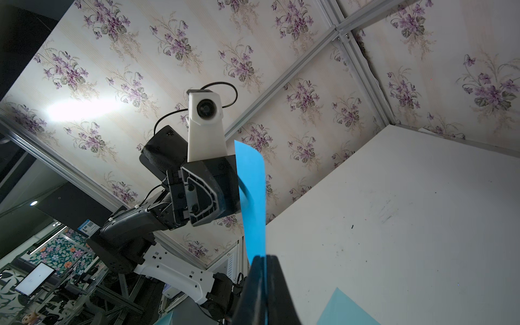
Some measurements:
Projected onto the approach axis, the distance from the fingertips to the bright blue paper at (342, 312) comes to 0.16m.
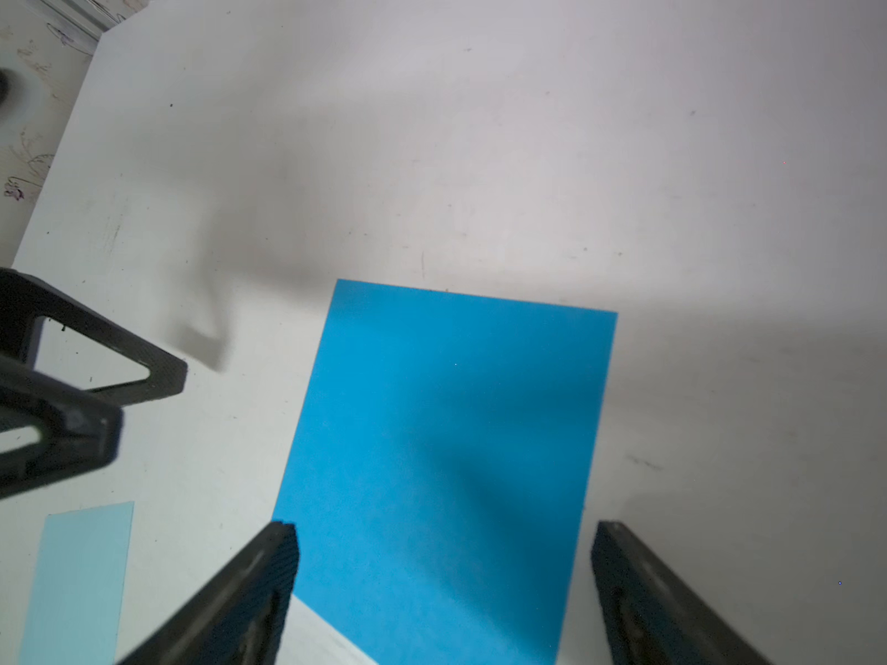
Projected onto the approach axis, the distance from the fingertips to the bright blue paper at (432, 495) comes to 0.03m.
